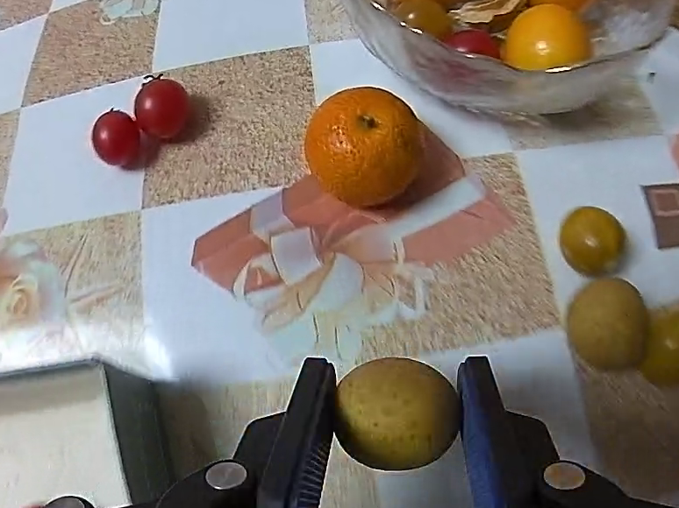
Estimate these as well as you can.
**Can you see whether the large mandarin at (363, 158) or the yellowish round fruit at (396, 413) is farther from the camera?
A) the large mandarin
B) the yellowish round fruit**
A) the large mandarin

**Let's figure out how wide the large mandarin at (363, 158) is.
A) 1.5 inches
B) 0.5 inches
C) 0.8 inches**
A) 1.5 inches

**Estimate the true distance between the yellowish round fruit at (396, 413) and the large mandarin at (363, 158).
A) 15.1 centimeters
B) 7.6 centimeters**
B) 7.6 centimeters

